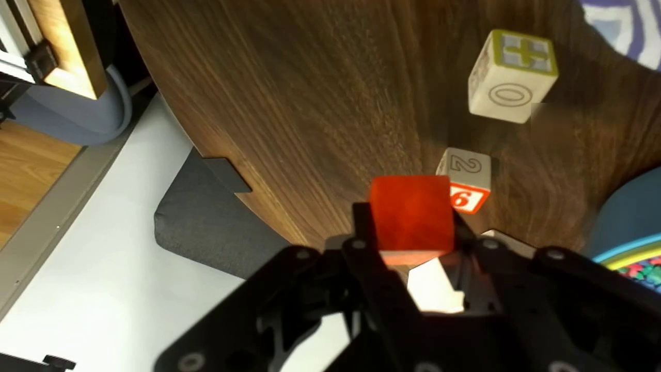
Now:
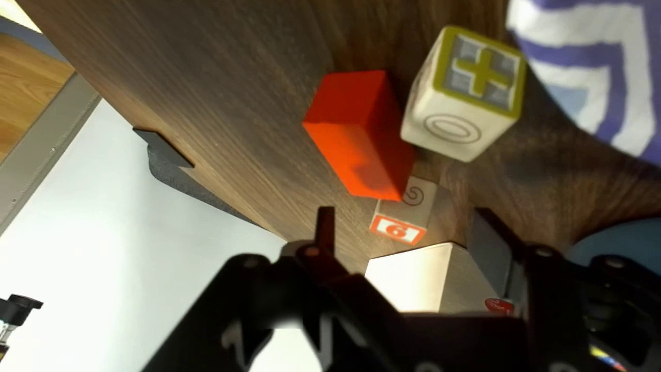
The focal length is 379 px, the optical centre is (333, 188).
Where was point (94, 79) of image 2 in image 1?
[183, 112]
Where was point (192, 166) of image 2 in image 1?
[250, 190]
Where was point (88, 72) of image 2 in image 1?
[180, 105]
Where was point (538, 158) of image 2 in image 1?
[567, 122]
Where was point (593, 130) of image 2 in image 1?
[625, 52]
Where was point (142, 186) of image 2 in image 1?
[148, 256]
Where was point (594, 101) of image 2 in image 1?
[625, 29]
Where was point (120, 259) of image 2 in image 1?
[127, 333]
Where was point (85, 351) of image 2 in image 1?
out of view
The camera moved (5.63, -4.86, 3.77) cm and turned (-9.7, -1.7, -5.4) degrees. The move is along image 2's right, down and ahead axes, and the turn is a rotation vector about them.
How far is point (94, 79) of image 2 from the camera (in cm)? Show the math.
Same point in image 1: (183, 112)
Lens distortion: small
Corrected for the turn = (183, 112) rotated by (9.7, 1.7, 5.4) degrees = (199, 29)
Disparity in x = 199 - 94 = 105 px
Pixels from centre = 199 - 333 = -134 px
Depth = (focal length × move right - pixels from centre × move ahead) / disparity = (379 × 5.63 - (-134) × 3.77) / 105 = (2133.77 - (-505.18)) / 105 = 2638.95 / 105 = 25.1 cm
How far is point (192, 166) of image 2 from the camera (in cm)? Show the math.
Same point in image 1: (250, 190)
Lens distortion: small
Corrected for the turn = (250, 190) rotated by (9.7, 1.7, 5.4) degrees = (264, 118)
Disparity in x = 264 - 192 = 72 px
Pixels from centre = 264 - 333 = -69 px
Depth = (focal length × move right - pixels from centre × move ahead) / disparity = (379 × 5.63 - (-69) × 3.77) / 72 = (2133.77 - (-260.13)) / 72 = 2393.9 / 72 = 33.2 cm
